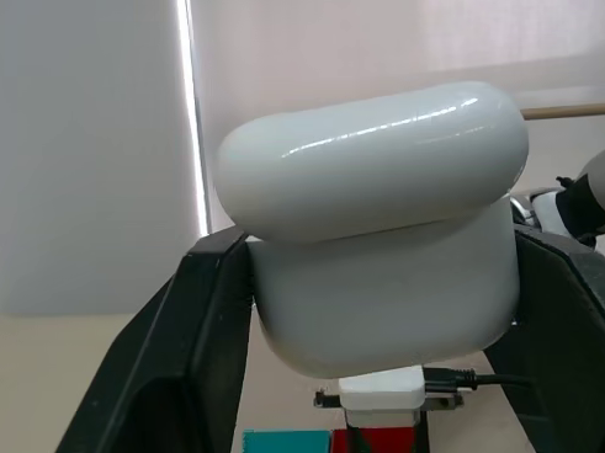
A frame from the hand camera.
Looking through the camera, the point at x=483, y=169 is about 74 mm away.
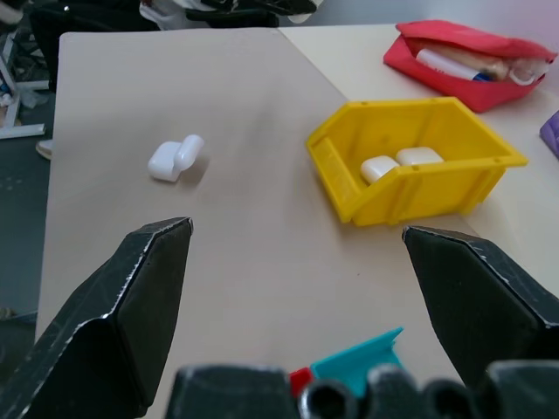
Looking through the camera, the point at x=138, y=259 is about 66 mm away.
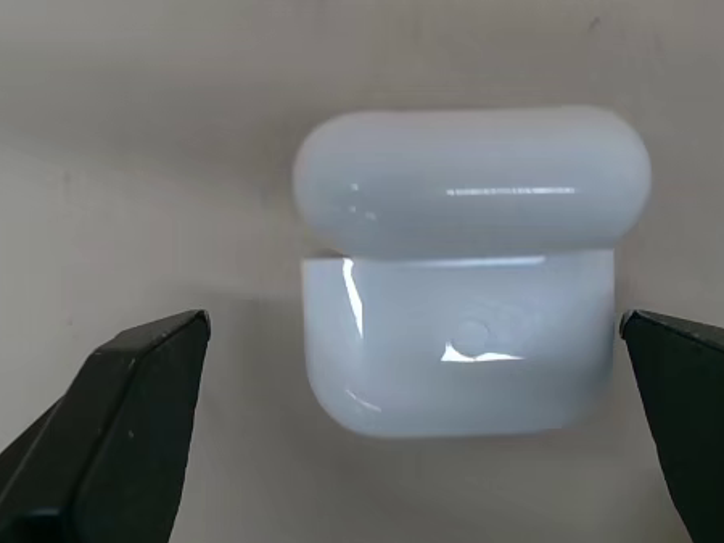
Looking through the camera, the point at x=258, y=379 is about 100 mm away.
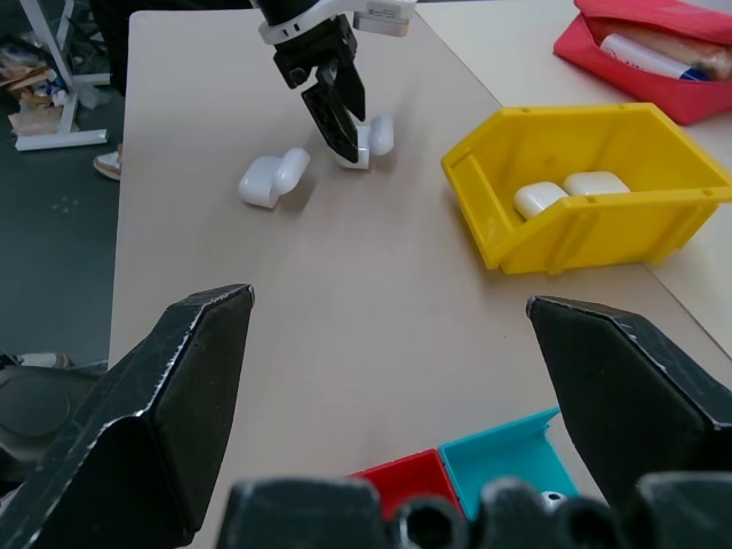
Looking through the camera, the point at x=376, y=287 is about 312 mm away.
